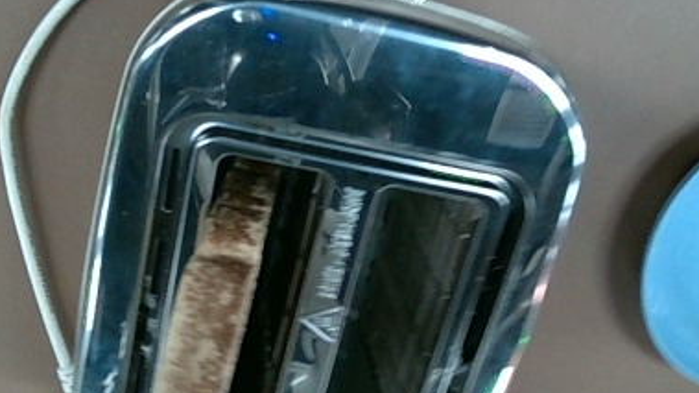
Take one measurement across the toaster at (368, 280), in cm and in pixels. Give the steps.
Physical size ≈ 15.6 cm
Opposite edges: (100, 189), (528, 335)
Size in pixels = √((528 - 100)² + (335 - 189)²) = 452 px
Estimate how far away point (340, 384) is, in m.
0.264
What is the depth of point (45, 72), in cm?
38.5
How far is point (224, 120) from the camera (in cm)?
21.5
